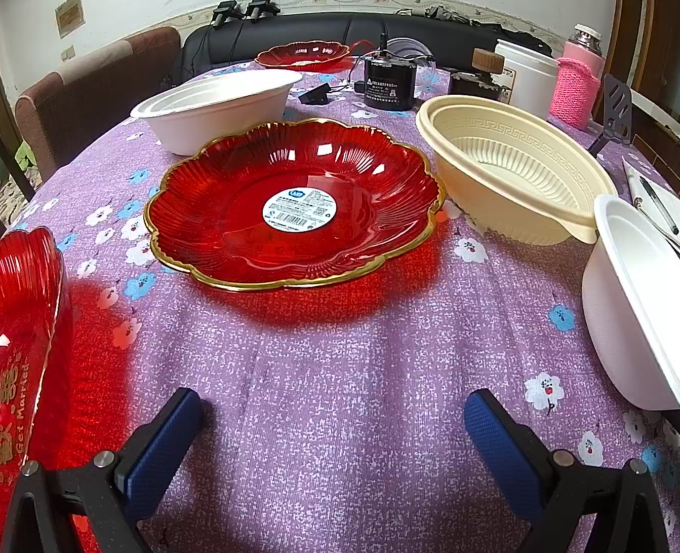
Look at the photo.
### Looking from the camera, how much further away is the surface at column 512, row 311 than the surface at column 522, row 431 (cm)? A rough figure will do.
About 7 cm.

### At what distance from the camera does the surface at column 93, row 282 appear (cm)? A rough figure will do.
About 15 cm.

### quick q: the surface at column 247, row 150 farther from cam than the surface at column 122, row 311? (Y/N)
Y.

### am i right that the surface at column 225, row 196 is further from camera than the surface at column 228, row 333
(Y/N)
Y.

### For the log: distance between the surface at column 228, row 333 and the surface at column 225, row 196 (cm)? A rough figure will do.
About 10 cm.

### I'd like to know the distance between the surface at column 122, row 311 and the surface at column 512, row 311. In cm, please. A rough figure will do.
About 20 cm.

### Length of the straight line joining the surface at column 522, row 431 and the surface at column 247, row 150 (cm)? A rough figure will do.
About 22 cm.

